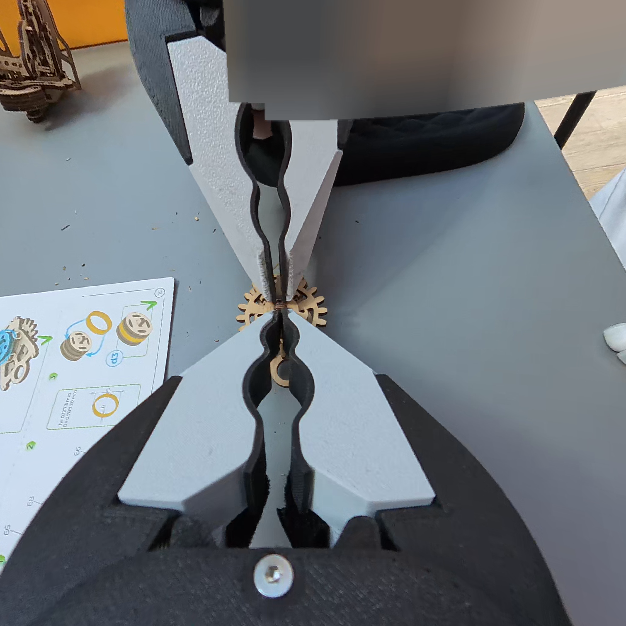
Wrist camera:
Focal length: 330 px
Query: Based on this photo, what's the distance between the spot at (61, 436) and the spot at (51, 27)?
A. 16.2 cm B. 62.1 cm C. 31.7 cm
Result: C
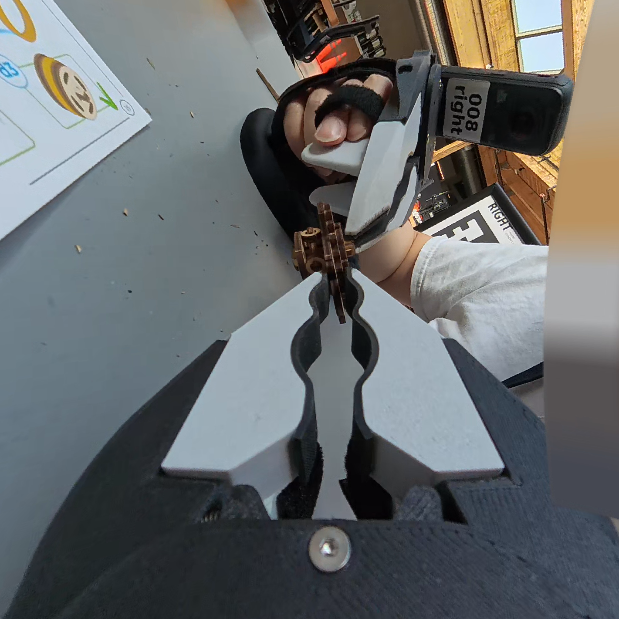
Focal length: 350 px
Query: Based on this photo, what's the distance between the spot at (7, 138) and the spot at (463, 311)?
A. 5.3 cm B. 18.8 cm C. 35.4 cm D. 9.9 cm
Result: C
